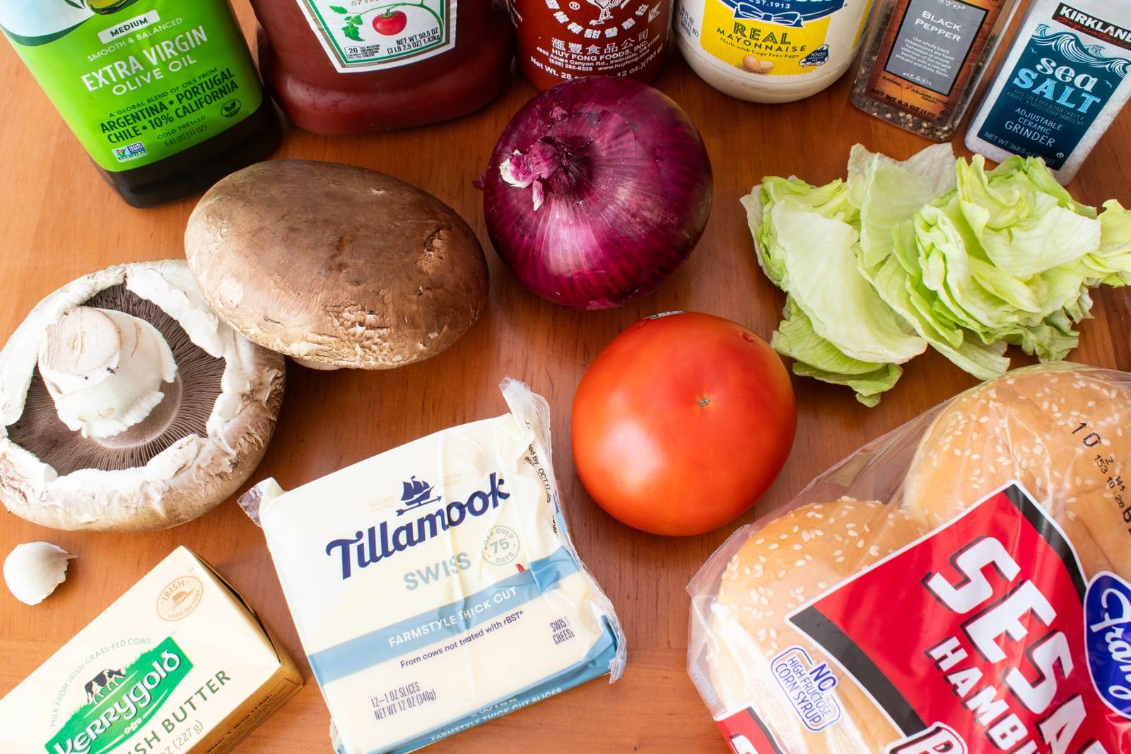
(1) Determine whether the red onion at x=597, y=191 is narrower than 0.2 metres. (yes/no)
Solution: Yes
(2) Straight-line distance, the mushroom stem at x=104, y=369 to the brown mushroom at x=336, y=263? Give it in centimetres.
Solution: 8.9
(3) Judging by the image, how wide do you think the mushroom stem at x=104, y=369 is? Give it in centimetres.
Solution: 4.6
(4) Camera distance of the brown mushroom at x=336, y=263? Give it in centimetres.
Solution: 39.9
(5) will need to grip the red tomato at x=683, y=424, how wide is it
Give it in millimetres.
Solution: 80
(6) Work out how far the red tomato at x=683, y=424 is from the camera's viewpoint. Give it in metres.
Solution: 0.378
